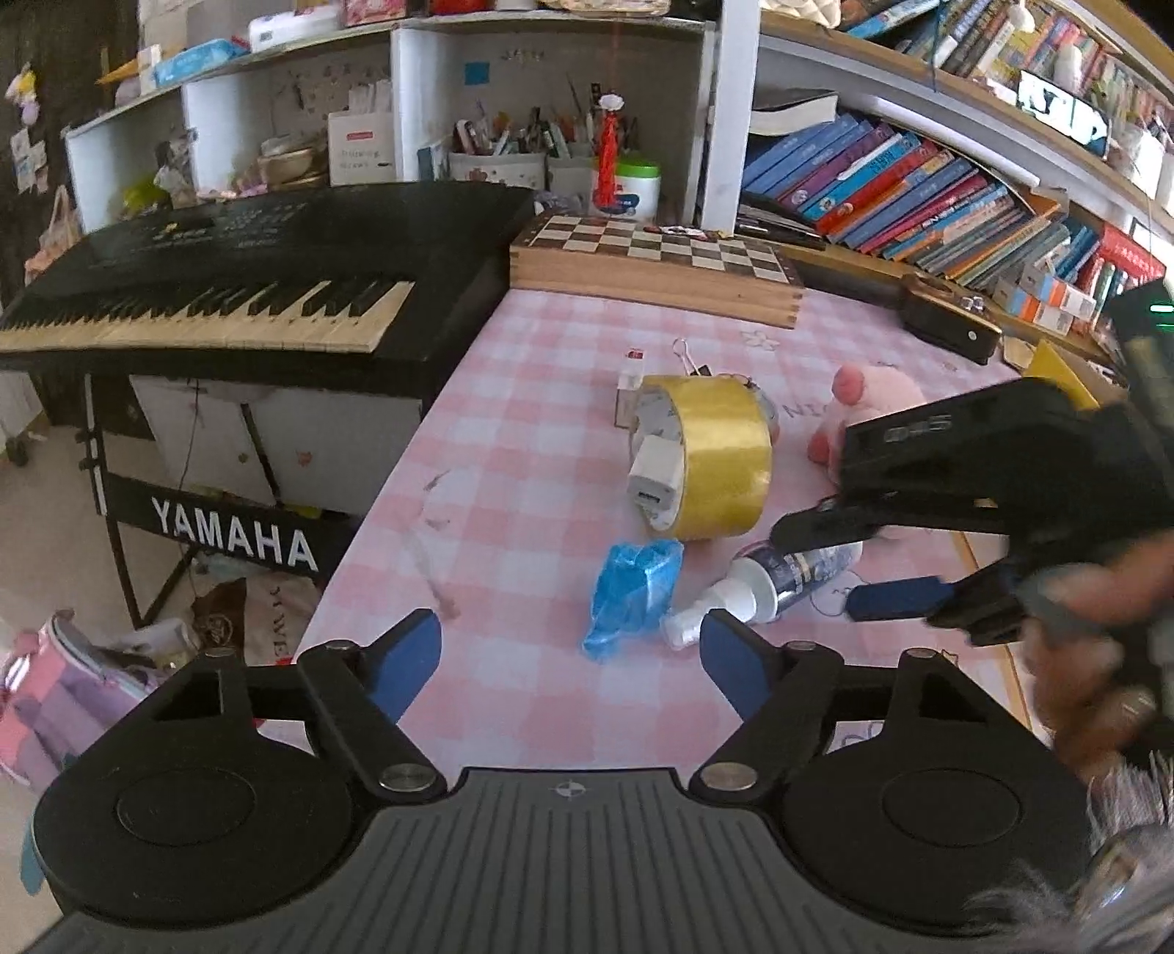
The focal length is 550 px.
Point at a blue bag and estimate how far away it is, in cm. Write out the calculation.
Location: (630, 587)
Edges: (593, 588), (669, 609)
Apparent size = √((669 − 593)² + (609 − 588)²) = 79 px
Physical size ≈ 3.5 cm
Depth = focal length × physical size / apparent size = 550 × 3.5 / 79 = 24.4 cm
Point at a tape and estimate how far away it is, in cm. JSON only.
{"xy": [704, 456], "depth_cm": 23.3}
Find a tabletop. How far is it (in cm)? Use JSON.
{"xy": [513, 470], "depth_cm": 32.7}
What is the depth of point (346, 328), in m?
0.426
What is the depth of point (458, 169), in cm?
70.7
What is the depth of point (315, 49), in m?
0.578
